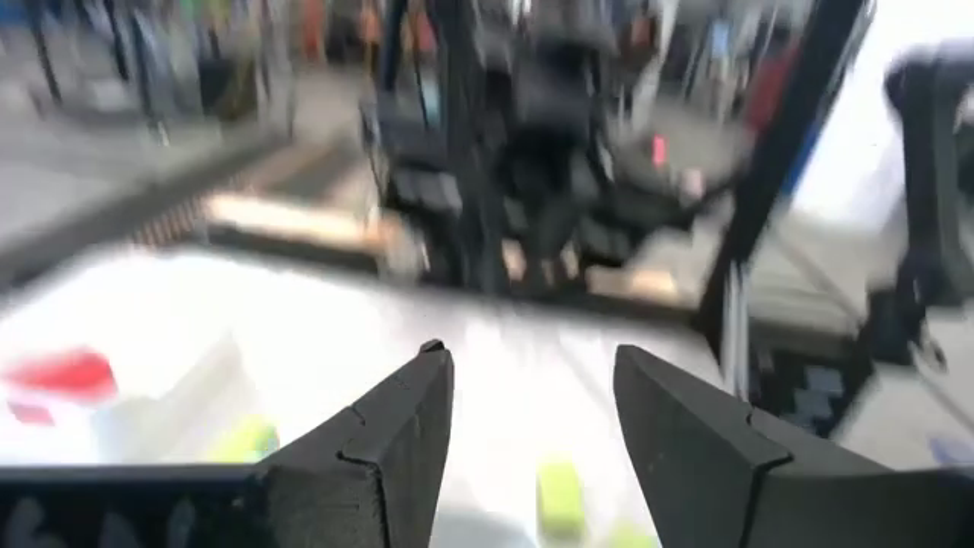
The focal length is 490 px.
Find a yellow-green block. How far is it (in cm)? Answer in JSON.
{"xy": [559, 484], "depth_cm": 40.0}
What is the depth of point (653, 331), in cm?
65.1
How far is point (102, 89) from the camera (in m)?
3.820
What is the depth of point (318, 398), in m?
0.463
